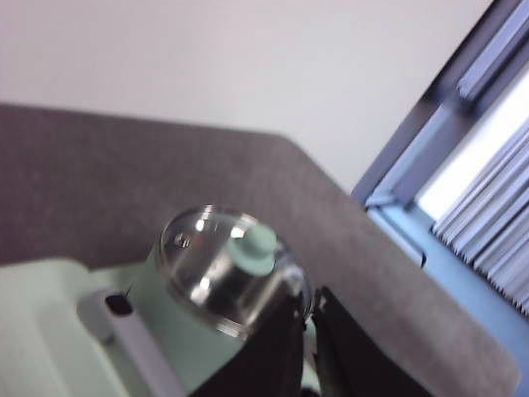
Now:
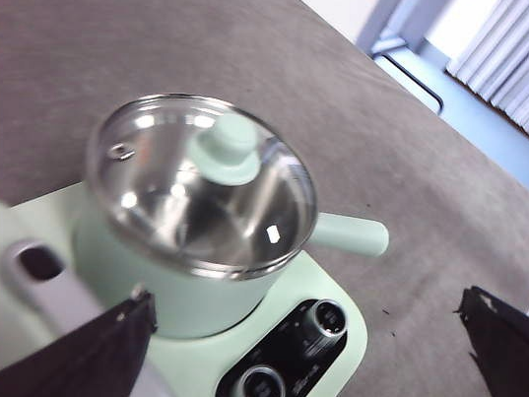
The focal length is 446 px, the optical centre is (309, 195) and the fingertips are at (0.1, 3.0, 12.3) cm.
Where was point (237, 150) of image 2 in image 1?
[261, 250]
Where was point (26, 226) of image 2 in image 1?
[98, 284]
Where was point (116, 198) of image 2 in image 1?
[175, 271]
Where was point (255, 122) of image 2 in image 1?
[275, 235]
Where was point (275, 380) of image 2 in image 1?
out of view
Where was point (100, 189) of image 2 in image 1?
[166, 262]
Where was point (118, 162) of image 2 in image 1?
[179, 248]
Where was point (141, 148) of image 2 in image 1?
[195, 240]
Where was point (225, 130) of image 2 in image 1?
[255, 235]
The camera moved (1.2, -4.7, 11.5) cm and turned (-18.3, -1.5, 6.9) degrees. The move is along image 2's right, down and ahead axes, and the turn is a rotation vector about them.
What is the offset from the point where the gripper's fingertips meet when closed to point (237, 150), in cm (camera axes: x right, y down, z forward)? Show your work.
In image 1: (261, 250)
Lens distortion: small
Without the rotation = (261, 250) rotated by (18.3, 1.5, -6.9) degrees = (271, 111)
Disparity in y = 111 - 150 = -39 px
Pixels from centre = 111 - 195 = -84 px
Depth = (focal length * move down - pixels from centre * move ahead) / disparity = (446 * (-4.7) - (-84) * 11.5) / (-39) = (-2096.2 - (-966)) / (-39) = -1130.2 / (-39) = 29.0 cm
Right of the camera = (x - centre x) * depth / focal length = (237 - 309) * 29.0 / 446 = -4.7 cm
Down from the camera = (y - centre y) * depth / focal length = (150 - 195) * 29.0 / 446 = -2.9 cm
Offset = (right, down, depth) - fingertips = (-4.7, -2.9, 29.0) - (0.1, 3.0, 12.3) = (-4.8, -5.9, 16.7) cm
If I closed now, would that point be between the fingertips? no
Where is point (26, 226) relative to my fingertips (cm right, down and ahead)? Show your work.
In image 1: (98, 284)
Lens distortion: small
Without the rotation = (98, 284) rotated by (18.3, 1.5, -6.9) degrees = (120, 164)
Disparity in x = 120 - 26 = 94 px
Pixels from centre = 120 - 309 = -189 px
Depth = (focal length * move right - pixels from centre * move ahead) / disparity = (446 * 1.2 - (-189) * 11.5) / 94 = (535.2 - (-2173.5)) / 94 = 2708.7 / 94 = 28.8 cm
Right of the camera = (x - centre x) * depth / focal length = (26 - 309) * 28.8 / 446 = -18.3 cm
Down from the camera = (y - centre y) * depth / focal length = (226 - 195) * 28.8 / 446 = 2.0 cm
Offset = (right, down, depth) - fingertips = (-18.3, 2.0, 28.8) - (0.1, 3.0, 12.3) = (-18.4, -1.0, 16.5) cm
If I closed now, would that point be between the fingertips? no
